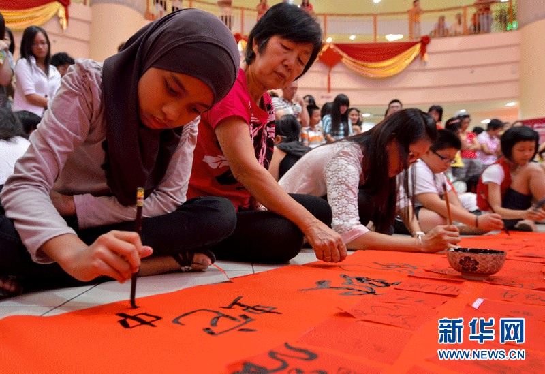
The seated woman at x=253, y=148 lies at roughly 1745 mm from the camera.
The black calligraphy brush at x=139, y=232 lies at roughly 1174 mm from the camera.
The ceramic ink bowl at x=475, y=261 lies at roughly 1519 mm from the camera.
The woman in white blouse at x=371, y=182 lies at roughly 2114 mm from the camera.
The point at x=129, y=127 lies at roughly 1356 mm from the camera.
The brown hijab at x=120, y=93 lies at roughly 1348 mm from the camera.
